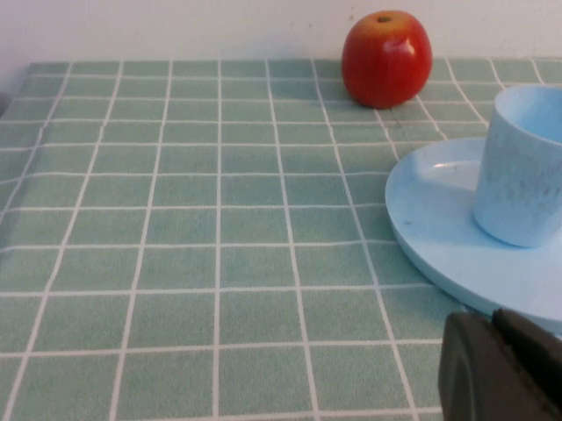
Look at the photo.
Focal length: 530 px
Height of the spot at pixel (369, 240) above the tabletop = 0.0 cm
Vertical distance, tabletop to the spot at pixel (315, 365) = 0.0 cm
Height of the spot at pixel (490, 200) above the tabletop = 3.0 cm
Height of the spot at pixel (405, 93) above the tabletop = 2.0 cm
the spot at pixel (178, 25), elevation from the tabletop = 3.8 cm
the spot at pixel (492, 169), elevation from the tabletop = 5.3 cm
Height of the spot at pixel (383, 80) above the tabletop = 3.5 cm
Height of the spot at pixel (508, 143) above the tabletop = 7.7 cm
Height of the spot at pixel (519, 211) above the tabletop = 3.3 cm
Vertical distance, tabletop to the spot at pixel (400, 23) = 7.6 cm
